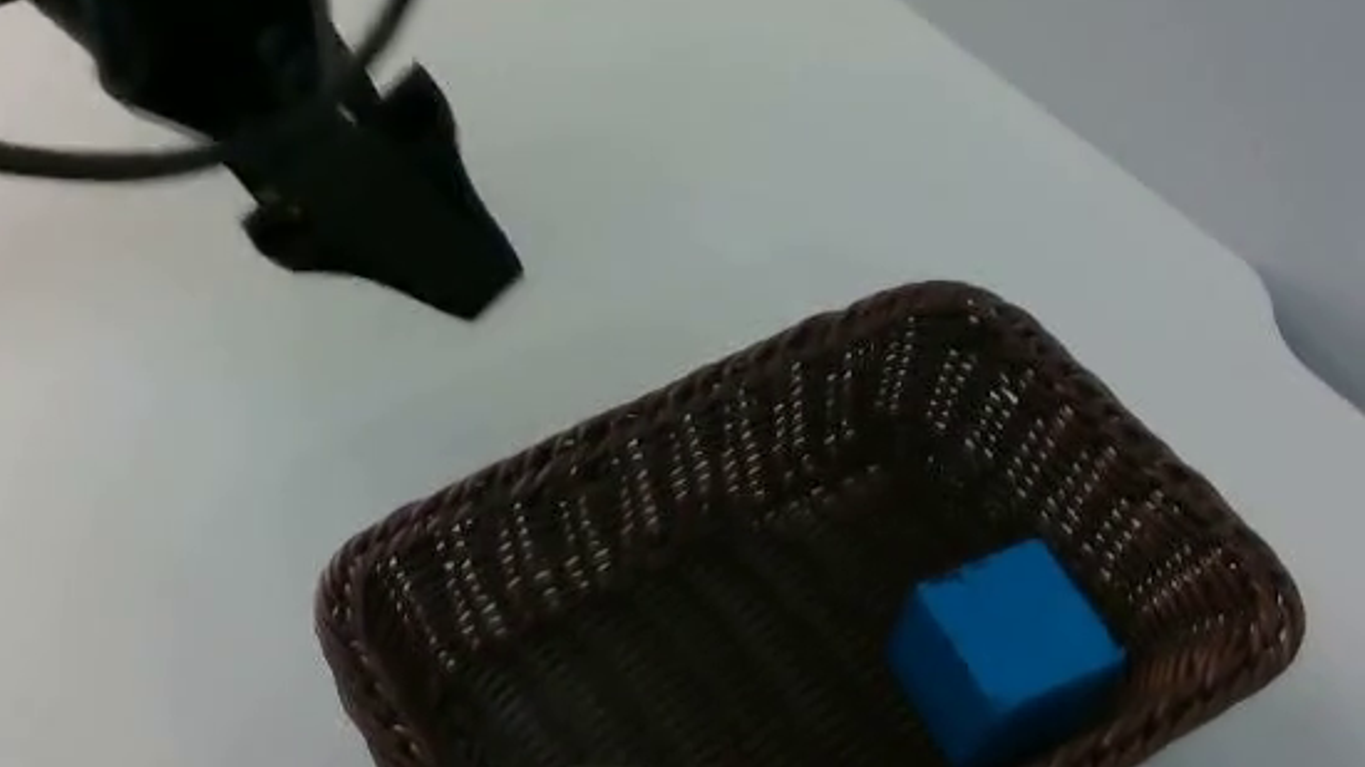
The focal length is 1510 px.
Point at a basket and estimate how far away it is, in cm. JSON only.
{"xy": [361, 619], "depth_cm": 48.5}
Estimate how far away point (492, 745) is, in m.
0.524
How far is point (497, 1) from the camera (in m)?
0.796
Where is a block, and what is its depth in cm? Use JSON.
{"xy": [1006, 656], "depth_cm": 48.9}
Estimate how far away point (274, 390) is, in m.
0.630
